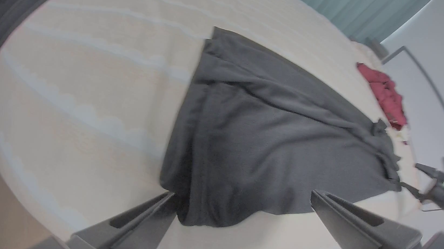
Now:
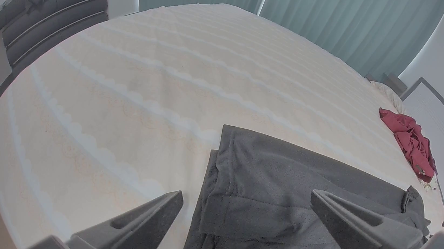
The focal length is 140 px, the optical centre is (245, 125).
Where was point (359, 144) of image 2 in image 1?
[332, 73]
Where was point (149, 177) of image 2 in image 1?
[156, 56]
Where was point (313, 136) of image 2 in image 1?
[288, 54]
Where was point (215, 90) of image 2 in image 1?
[205, 13]
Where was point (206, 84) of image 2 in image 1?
[197, 9]
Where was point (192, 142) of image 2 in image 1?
[190, 39]
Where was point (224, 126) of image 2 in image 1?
[215, 28]
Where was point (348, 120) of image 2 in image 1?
[322, 55]
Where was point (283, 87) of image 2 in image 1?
[263, 20]
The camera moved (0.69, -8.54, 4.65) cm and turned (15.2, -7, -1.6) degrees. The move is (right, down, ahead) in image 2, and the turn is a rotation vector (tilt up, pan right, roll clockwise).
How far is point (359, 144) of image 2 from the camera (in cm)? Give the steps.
Match in image 1: (332, 73)
Lens distortion: too large to triangulate
Estimated depth ≈ 25.9 cm
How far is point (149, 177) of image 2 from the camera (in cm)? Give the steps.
Match in image 1: (156, 56)
Lens distortion: too large to triangulate
Estimated depth ≈ 10.4 cm
